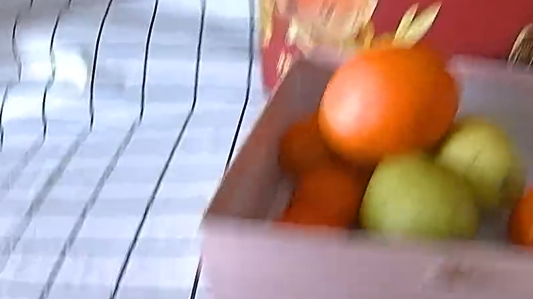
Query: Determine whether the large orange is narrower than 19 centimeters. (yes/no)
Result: Yes
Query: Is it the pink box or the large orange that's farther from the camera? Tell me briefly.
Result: The more distant is the large orange.
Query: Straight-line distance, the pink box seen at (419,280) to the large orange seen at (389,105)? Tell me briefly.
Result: Around 10.2 centimeters, point to point.
